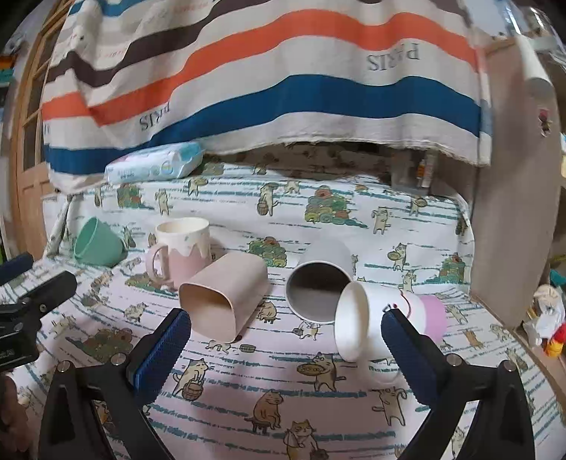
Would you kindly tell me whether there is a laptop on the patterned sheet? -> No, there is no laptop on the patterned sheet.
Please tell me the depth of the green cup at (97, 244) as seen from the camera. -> roughly 33.8cm
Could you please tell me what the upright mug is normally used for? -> It is normally used for holding drinks such as coffee or tea.
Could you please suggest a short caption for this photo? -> Several cups are scattered across a sheet printed with cartoon animals, with a striped cloth hanging behind them.
